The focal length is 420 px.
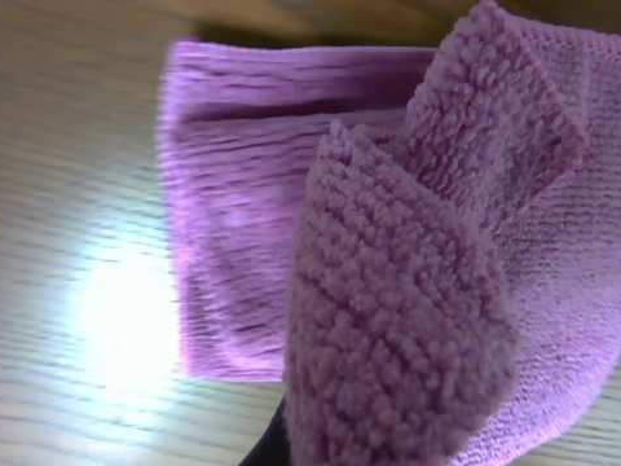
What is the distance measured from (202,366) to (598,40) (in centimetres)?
16.9

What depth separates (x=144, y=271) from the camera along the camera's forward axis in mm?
148

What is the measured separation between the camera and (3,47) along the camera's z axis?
12.4 centimetres

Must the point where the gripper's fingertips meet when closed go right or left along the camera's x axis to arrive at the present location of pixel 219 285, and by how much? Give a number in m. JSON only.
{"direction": "left", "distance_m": 0.034}

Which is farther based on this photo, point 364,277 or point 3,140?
point 3,140

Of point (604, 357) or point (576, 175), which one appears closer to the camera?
point (576, 175)

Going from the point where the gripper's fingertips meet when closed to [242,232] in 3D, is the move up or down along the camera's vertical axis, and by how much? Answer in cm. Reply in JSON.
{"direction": "up", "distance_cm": 3.5}

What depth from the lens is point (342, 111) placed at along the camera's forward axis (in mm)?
131

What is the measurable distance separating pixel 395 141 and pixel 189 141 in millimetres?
62

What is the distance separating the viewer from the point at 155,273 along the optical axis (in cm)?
14.8

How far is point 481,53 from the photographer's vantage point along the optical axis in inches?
3.69

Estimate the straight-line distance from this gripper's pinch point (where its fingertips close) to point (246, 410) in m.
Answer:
0.09

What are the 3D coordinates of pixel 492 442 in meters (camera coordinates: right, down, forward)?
(0.066, 0.076, 0.148)

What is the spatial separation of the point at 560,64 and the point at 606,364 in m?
0.12

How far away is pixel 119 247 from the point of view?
14.5cm

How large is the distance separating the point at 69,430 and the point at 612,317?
0.21 m

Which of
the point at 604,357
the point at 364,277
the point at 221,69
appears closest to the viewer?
the point at 364,277

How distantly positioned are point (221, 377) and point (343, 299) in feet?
0.29

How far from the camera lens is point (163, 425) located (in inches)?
6.64

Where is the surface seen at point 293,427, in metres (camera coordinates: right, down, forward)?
(-0.003, 0.029, 0.062)

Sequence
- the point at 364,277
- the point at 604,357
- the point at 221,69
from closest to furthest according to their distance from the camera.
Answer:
the point at 364,277
the point at 221,69
the point at 604,357

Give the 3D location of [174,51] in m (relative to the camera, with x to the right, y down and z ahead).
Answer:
(-0.040, -0.053, 0.124)

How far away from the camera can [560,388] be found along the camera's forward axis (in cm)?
15.3

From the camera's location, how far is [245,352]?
144mm

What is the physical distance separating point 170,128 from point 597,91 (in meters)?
0.14

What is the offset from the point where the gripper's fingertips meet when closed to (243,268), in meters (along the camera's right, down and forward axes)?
(-0.026, -0.023, 0.042)

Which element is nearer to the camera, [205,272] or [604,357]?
[205,272]
